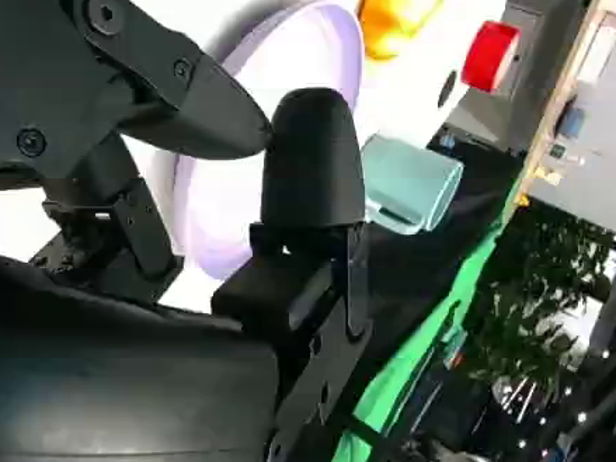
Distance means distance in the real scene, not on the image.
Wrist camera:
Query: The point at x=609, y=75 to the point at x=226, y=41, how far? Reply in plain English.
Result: Straight-line distance, the point at x=609, y=75 to the point at x=226, y=41: 7.5 ft.
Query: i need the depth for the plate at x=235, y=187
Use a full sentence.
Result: The camera sees the plate at x=235, y=187 at a depth of 1.2 ft.
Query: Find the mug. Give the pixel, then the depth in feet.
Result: x=413, y=184, 1.8 ft
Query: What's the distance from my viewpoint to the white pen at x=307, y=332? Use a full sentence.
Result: I can't answer that: there isn't a white pen in the photo.
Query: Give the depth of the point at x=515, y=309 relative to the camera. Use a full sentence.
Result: The distance between the lens and the point at x=515, y=309 is 13.3 ft.
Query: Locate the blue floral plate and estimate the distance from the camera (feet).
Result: I don't see any blue floral plate in this image.
